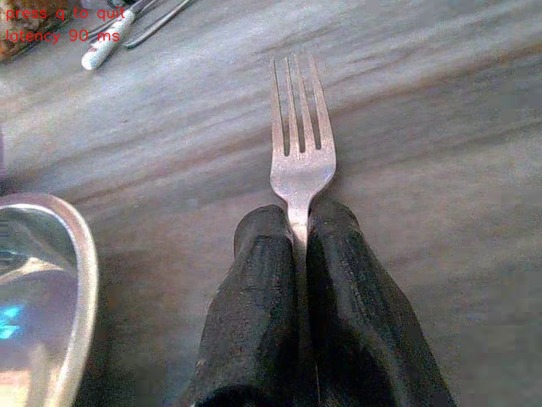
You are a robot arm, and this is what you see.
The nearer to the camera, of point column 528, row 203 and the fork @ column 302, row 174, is point column 528, row 203.
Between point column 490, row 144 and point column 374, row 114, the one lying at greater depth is point column 374, row 114.
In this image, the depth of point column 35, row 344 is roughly 0.11 m.
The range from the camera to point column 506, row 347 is 0.07 m.
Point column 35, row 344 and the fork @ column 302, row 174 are 0.10 m apart.
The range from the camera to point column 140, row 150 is 0.16 m.
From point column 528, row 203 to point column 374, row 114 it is 0.06 m.
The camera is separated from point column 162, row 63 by 0.21 m.
